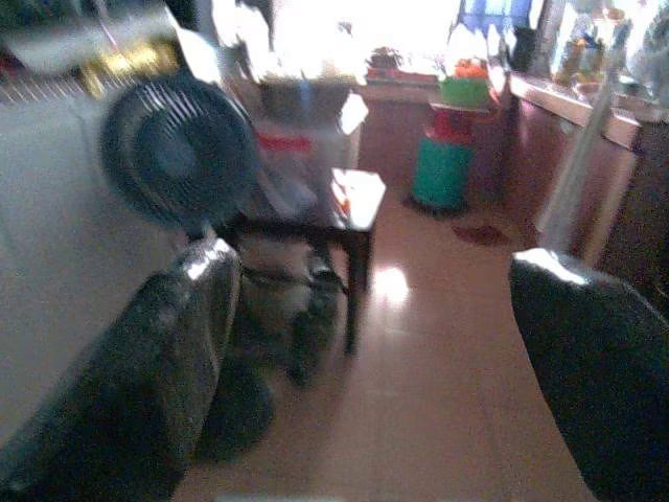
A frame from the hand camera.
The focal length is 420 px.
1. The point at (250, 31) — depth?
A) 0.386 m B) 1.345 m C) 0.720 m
B) 1.345 m
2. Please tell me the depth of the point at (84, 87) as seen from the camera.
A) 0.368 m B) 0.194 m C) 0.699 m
C) 0.699 m
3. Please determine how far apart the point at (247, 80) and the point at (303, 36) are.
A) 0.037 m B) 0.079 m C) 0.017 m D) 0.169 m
D) 0.169 m
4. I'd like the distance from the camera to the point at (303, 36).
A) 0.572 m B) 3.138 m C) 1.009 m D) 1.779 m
C) 1.009 m
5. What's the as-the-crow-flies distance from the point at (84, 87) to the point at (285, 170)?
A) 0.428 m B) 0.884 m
A) 0.428 m
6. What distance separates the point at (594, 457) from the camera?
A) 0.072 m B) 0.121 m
A) 0.072 m
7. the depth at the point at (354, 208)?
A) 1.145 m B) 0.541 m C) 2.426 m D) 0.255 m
A) 1.145 m
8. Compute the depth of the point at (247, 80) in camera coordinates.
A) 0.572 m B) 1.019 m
B) 1.019 m
